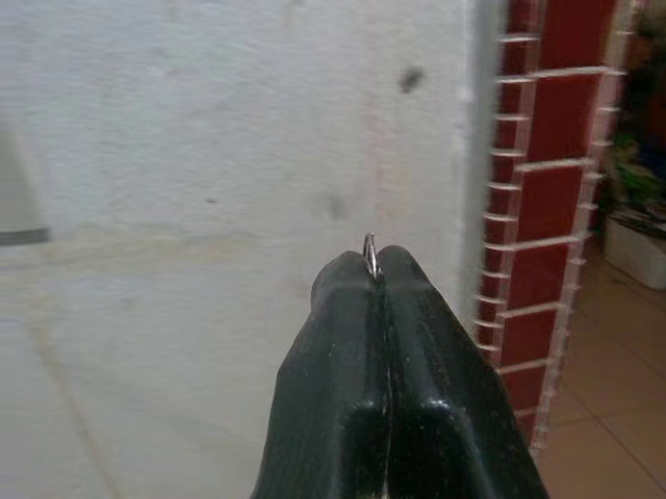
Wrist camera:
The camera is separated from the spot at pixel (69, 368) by 285 mm.
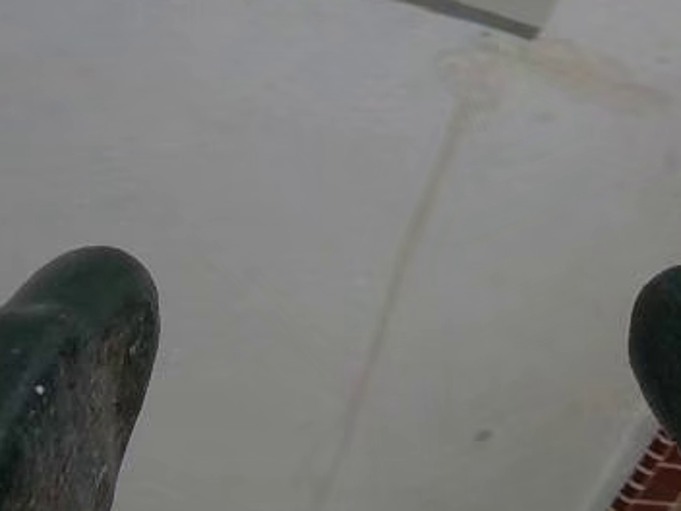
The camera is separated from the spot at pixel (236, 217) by 584 mm.
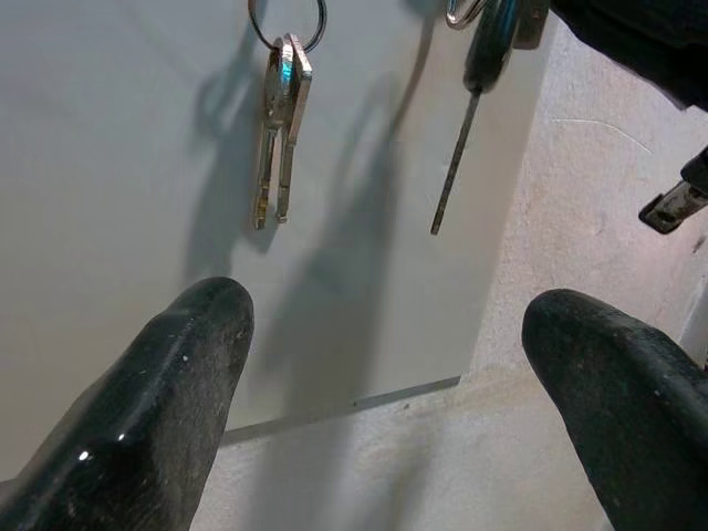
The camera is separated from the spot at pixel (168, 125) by 127 mm.
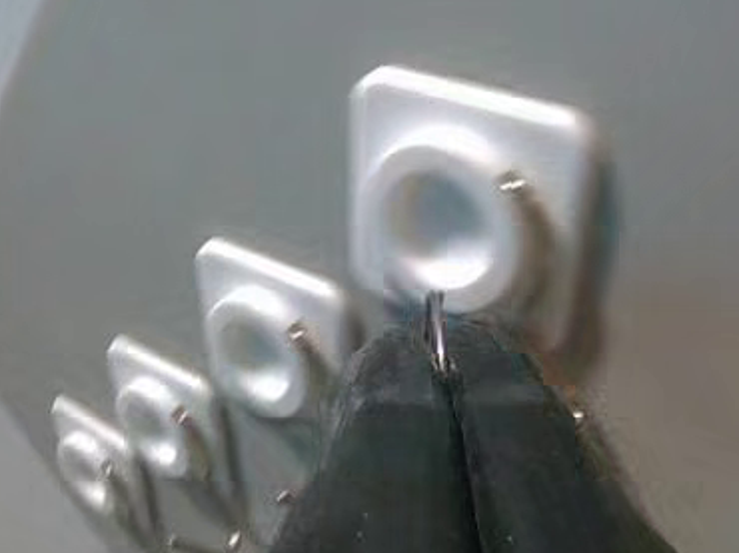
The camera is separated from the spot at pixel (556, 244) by 108 mm.
